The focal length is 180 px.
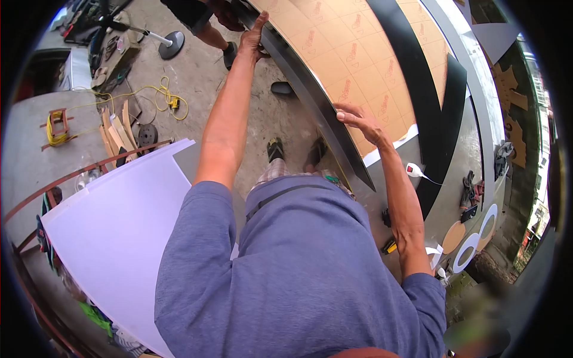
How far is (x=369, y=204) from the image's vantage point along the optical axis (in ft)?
1.991

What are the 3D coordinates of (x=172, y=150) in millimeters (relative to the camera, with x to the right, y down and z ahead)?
(-693, -213, 998)

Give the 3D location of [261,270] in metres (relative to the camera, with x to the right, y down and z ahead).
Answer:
(-0.024, 0.099, 0.193)

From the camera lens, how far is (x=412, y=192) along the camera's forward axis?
1.066 ft

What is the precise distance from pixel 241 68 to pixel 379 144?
0.347m

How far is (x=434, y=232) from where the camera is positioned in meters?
0.646

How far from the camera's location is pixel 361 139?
532mm

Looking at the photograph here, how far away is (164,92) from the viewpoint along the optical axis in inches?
43.37

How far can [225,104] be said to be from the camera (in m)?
0.296

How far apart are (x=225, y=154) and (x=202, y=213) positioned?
10.7 centimetres

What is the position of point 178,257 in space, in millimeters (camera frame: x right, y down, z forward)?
(-107, 76, 158)

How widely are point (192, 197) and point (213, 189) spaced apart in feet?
0.102

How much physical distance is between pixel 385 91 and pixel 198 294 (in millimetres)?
668

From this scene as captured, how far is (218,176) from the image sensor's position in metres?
0.242

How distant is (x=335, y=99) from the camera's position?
49.1 centimetres

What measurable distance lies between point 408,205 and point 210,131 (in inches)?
16.32

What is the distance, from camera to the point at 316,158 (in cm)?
126.8
